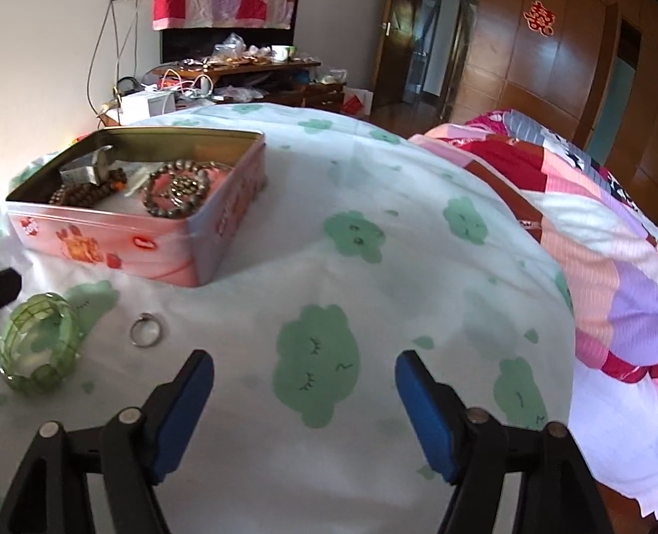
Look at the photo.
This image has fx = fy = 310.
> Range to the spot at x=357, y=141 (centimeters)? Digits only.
36.8
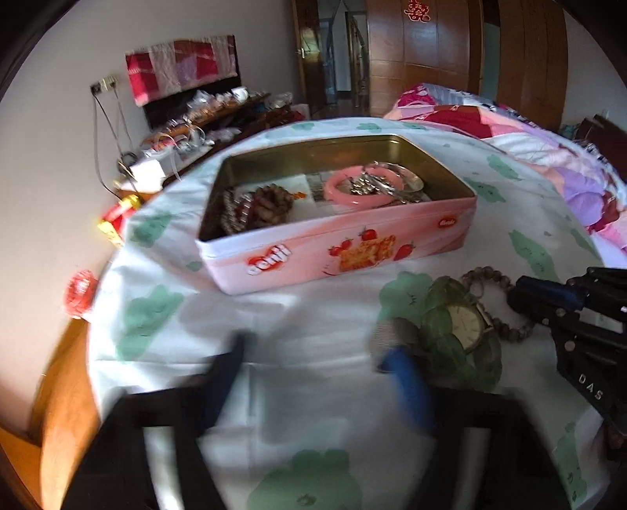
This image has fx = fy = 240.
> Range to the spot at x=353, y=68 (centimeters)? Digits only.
331.4
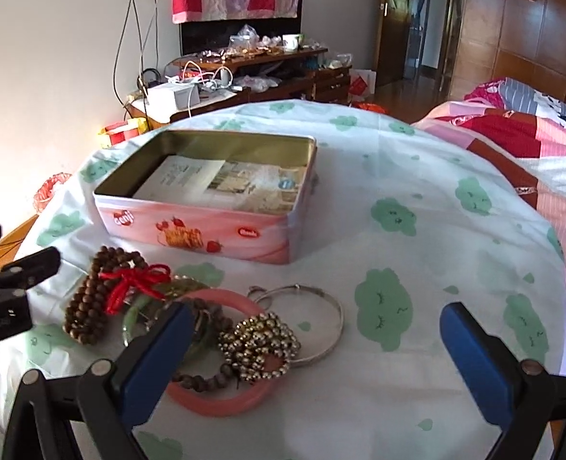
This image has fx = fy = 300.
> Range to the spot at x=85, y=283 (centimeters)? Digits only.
18.3
